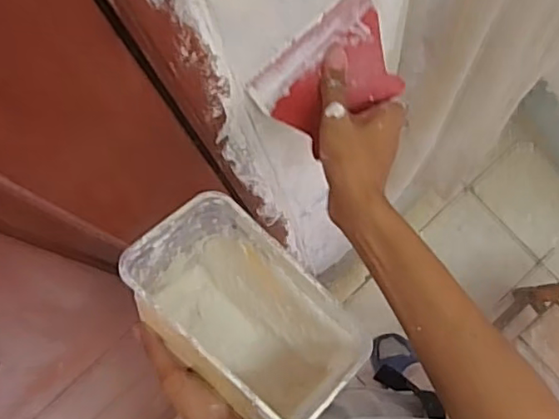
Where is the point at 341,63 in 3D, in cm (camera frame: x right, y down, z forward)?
(5.5, -12.0, 50.7)

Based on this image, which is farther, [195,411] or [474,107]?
[474,107]

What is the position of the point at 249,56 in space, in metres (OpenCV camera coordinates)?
(-0.017, -0.111, 0.462)

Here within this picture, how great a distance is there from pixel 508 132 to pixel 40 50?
1541 millimetres

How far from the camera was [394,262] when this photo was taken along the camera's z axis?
453mm

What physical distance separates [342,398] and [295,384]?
0.168ft

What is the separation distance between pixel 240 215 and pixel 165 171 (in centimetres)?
7.1

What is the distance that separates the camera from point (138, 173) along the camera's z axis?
0.49 m

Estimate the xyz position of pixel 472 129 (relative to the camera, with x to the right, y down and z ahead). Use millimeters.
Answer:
(289, -119, 855)

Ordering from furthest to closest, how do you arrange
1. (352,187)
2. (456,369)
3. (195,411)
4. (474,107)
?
(474,107) → (195,411) → (352,187) → (456,369)

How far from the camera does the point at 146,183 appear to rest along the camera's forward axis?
51.8 centimetres

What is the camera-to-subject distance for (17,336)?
556 mm

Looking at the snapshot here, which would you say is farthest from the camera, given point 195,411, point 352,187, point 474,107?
point 474,107

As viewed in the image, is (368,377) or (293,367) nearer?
(293,367)

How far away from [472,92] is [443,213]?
3.160 ft

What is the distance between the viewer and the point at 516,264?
60.65 inches

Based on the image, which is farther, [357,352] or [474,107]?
[474,107]

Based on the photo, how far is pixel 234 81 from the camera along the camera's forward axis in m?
0.47

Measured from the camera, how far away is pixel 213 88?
46.1 centimetres

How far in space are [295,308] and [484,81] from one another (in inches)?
14.09

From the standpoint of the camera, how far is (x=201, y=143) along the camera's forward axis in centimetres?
53.3

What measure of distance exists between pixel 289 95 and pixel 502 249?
4.036 ft

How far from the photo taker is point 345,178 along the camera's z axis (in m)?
0.47
